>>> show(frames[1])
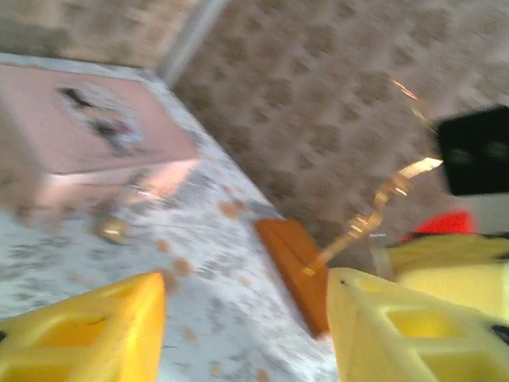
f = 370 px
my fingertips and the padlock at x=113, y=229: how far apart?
~38.5 centimetres
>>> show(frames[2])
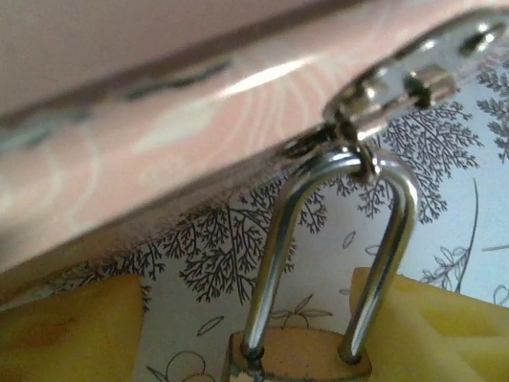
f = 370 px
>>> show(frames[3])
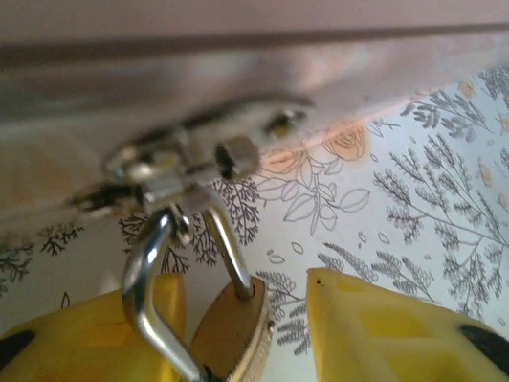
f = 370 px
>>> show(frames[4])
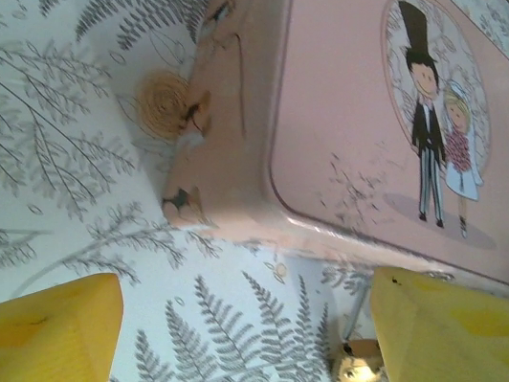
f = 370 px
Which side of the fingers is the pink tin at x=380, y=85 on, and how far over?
right 6.3 centimetres
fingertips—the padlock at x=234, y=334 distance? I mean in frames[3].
~1.1 centimetres
